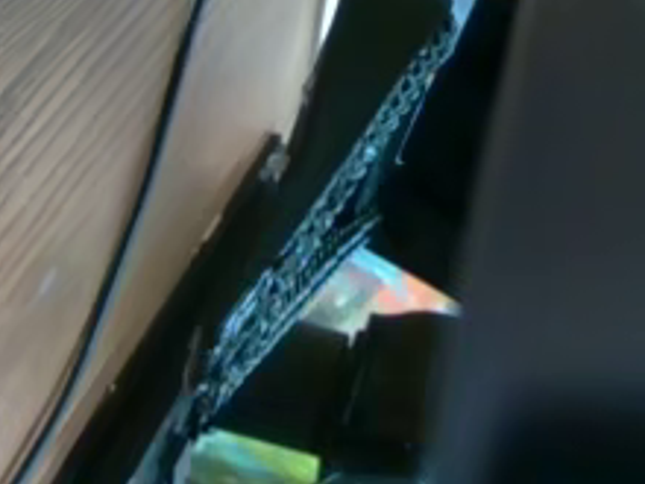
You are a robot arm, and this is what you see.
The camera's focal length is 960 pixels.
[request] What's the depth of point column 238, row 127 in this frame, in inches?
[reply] 20 inches
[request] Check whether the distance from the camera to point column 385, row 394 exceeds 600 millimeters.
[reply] No
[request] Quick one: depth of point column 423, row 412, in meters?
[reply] 0.44 meters
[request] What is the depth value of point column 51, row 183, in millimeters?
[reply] 333 millimeters
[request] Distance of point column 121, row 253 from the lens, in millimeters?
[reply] 410 millimeters
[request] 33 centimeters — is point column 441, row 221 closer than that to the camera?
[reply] Yes
